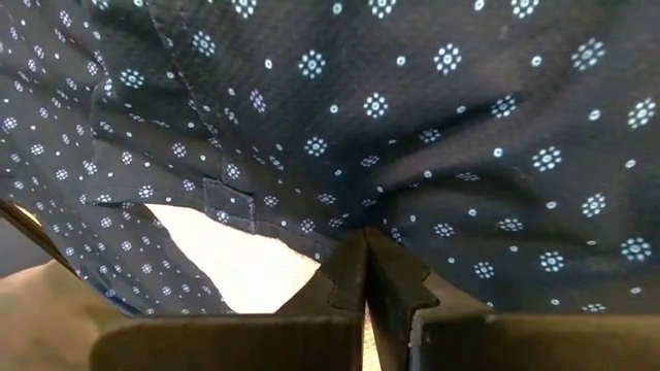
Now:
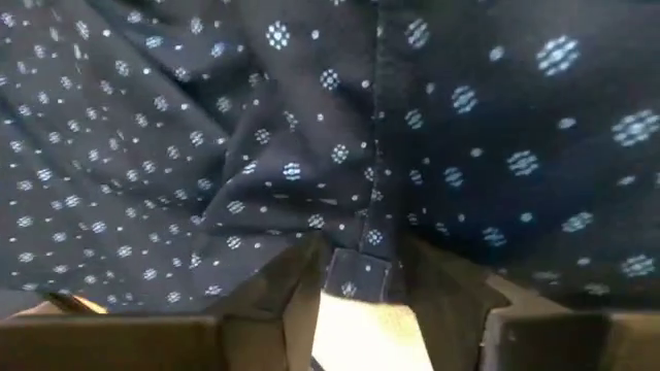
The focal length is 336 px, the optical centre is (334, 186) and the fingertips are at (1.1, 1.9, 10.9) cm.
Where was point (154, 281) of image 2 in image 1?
[66, 184]
